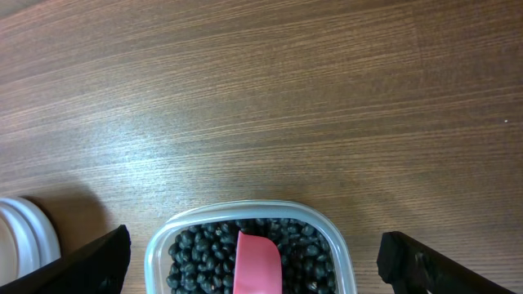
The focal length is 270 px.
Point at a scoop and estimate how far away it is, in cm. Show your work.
Pixel: (258, 260)
Opposite edges: (235, 262), (280, 262)
Size in the image = 280 - 235 = 45 px
Real size: about 3.4 cm
Distance = focal length * real size / size in the image = 270 * 3.4 / 45 = 20.4 cm
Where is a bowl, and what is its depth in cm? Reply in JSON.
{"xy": [248, 208], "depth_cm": 19.8}
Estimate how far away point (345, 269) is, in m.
0.178
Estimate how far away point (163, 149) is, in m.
0.297
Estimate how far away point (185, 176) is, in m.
0.289
